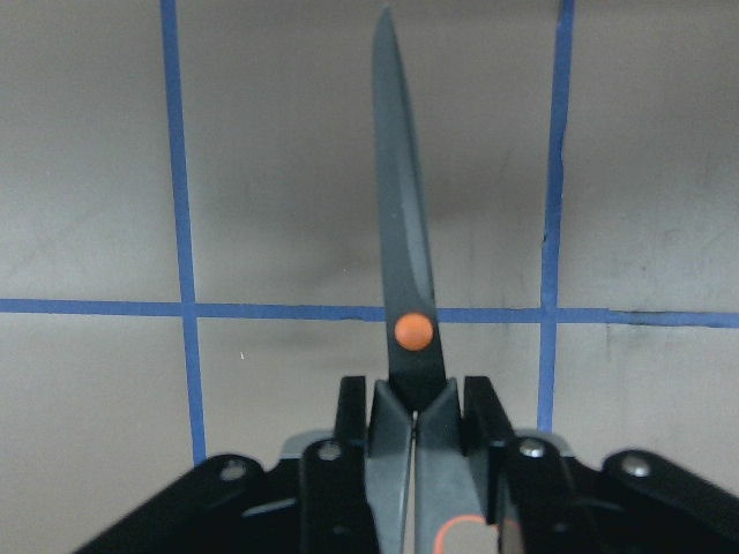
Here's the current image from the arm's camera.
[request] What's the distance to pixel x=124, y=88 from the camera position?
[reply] about 13.7 in
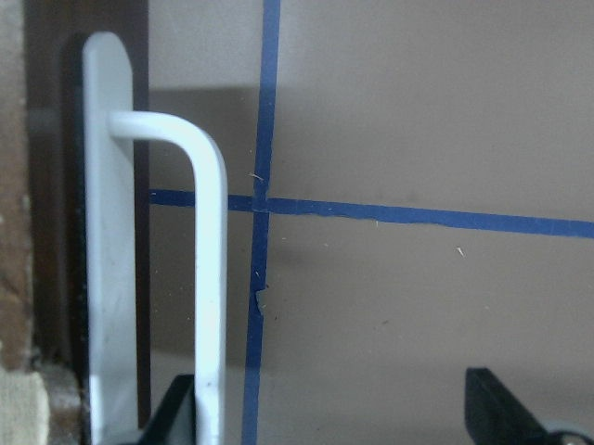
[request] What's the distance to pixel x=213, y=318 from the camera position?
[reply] about 5.0 in
